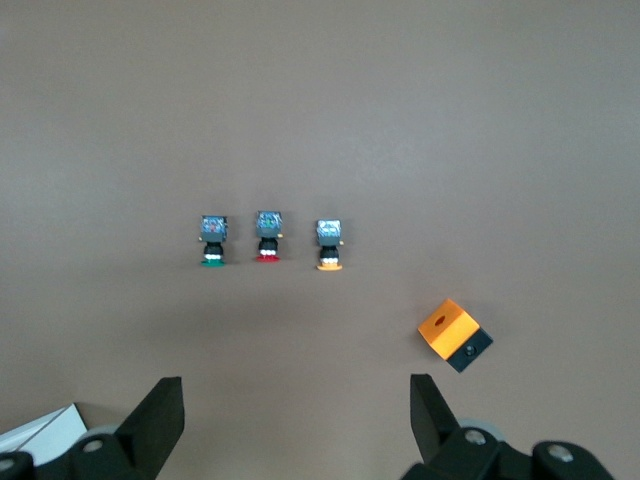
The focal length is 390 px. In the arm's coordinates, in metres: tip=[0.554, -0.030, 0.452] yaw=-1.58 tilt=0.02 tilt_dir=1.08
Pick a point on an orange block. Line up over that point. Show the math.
Orange block: pixel (450, 325)
Spot straight below the gripper: (318, 247)
Error right in the image ~ 0.193 m
Error up in the image ~ -0.106 m
Image right, in the arm's axes = (cos(yaw), sin(yaw)) = (cos(-1.58), sin(-1.58)) = (-0.009, -1.000)
Image up, in the arm's axes = (-sin(yaw), cos(yaw)) = (1.000, -0.009)
Move = error right * image right + error up * image up = 0.193 * (-0.009, -1.000) + (-0.106) * (1.000, -0.009) = (-0.108, -0.192) m
Target = tip + move = (0.554, -0.030) + (-0.108, -0.192) = (0.446, -0.222) m
Distance to move = sqrt((-0.108)**2 + (-0.192)**2) = 0.220 m
Lined up before moving (within 0.02 m)? 0.220 >= 0.02, so no
